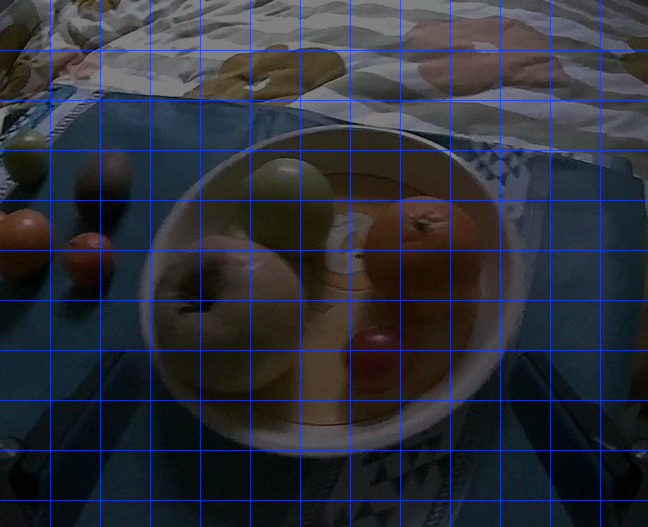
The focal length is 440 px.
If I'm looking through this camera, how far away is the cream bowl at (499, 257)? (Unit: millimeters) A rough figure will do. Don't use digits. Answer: two hundred ten millimetres
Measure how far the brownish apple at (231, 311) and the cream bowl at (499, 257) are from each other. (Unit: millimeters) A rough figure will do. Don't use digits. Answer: one hundred thirty-three millimetres
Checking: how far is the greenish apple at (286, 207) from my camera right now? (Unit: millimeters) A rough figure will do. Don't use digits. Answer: two hundred twenty millimetres
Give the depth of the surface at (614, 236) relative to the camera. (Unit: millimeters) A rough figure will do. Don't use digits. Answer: two hundred twenty-four millimetres
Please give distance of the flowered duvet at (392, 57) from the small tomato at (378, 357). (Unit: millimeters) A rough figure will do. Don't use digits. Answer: six hundred thirty-seven millimetres
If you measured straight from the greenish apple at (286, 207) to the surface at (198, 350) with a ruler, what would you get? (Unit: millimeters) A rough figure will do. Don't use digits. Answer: eighty-six millimetres
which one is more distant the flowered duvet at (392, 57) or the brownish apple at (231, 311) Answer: the flowered duvet
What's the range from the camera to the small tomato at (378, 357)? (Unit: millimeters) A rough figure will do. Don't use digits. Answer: one hundred eighty-nine millimetres
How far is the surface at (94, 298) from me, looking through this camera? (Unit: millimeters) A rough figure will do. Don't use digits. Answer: two hundred sixty-seven millimetres
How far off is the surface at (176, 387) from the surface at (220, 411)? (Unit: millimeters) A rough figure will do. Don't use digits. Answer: twenty-three millimetres
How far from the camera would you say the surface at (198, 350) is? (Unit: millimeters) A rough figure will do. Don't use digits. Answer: one hundred seventy-two millimetres
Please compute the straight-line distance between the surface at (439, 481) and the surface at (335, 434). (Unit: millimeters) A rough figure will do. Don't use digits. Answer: fifty-four millimetres
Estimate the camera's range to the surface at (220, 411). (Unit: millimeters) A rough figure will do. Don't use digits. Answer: one hundred eighty-four millimetres
